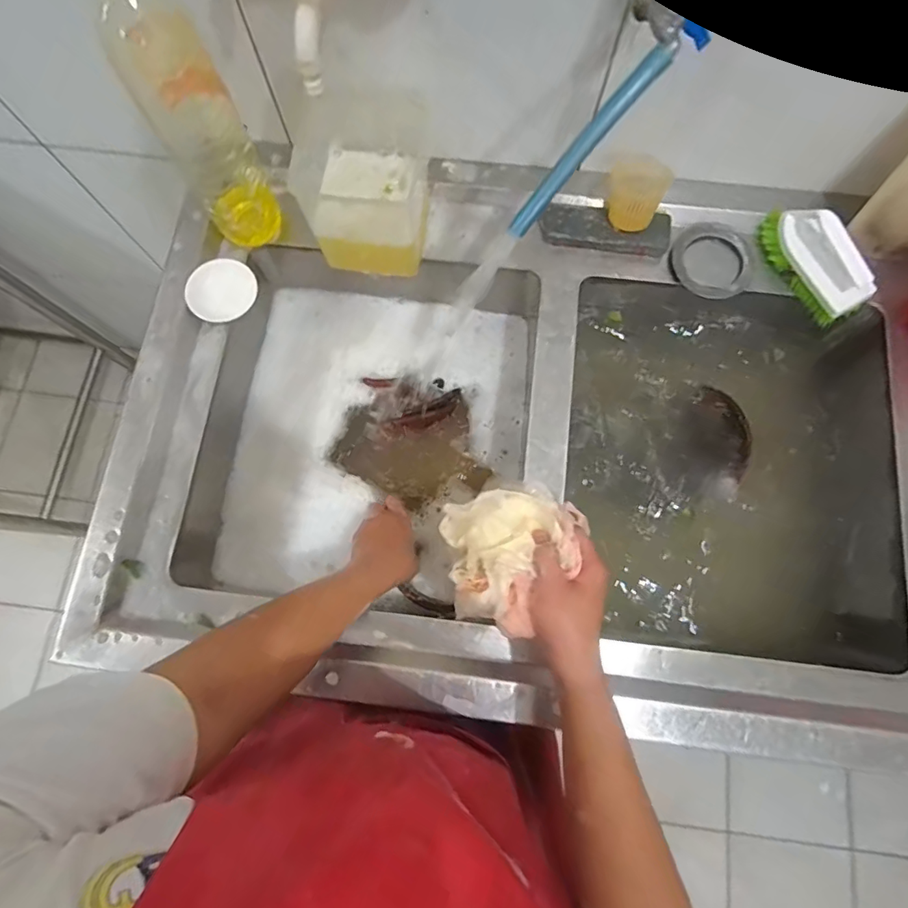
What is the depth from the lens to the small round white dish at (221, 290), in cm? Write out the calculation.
Edges: (184, 290), (257, 290)
Physical size across the view ~ 9.6 cm
Apparent size = 257 - 184 = 73 px
Focal length ~ 500 px
Depth = focal length * physical size / apparent size = 500 * 9.6 / 73 = 65.8 cm
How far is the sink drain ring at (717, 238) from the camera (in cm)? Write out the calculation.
Edges: (667, 261), (750, 261)
Physical size across the view ~ 10.9 cm
Apparent size = 750 - 667 = 83 px
Depth = focal length * physical size / apparent size = 500 * 10.9 / 83 = 65.7 cm
